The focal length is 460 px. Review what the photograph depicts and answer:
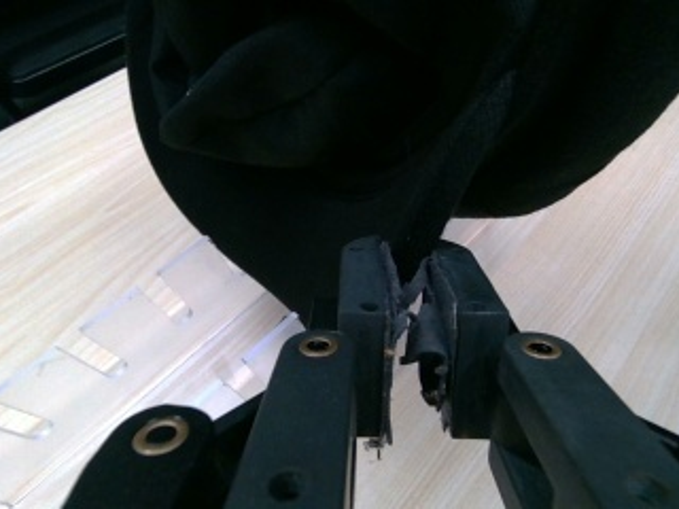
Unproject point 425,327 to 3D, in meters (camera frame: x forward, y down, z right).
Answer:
(0.087, 0.014, 0.016)

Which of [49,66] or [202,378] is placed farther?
[49,66]

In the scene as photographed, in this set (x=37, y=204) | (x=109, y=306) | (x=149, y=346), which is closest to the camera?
(x=109, y=306)

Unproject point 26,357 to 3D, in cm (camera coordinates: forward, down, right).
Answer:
(27.6, 6.0, -18.2)

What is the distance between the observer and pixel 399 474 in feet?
0.70

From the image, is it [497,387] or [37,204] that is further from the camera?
[37,204]

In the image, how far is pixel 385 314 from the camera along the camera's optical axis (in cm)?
7.8

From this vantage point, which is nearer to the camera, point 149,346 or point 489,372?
point 489,372

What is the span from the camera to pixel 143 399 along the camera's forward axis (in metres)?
0.25

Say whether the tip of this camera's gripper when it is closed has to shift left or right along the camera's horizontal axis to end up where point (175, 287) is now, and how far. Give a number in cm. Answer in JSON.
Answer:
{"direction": "left", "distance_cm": 9.4}

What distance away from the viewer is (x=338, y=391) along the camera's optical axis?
63 millimetres

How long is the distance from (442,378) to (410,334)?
0.036 feet

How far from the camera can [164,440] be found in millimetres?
62

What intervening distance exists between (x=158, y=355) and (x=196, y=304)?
1.30 inches

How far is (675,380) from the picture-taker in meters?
0.22

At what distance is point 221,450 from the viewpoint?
0.06 m

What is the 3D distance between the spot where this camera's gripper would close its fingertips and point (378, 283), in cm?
2.6

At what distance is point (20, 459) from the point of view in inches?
8.41

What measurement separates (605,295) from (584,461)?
243mm

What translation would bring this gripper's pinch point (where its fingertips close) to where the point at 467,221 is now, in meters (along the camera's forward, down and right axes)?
(0.187, -0.029, 0.069)

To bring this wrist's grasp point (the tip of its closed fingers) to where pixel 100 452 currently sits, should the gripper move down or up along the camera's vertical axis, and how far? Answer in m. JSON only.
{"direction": "down", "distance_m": 0.016}

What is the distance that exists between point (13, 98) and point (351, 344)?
46.29 inches

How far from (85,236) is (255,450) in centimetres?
32.6

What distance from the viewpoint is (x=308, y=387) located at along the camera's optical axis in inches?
2.54

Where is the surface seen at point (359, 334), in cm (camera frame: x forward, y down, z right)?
(7.9, 1.4, 0.4)

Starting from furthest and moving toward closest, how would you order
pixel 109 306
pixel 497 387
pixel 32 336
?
pixel 32 336 > pixel 109 306 > pixel 497 387

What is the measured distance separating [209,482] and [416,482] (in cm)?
17.9
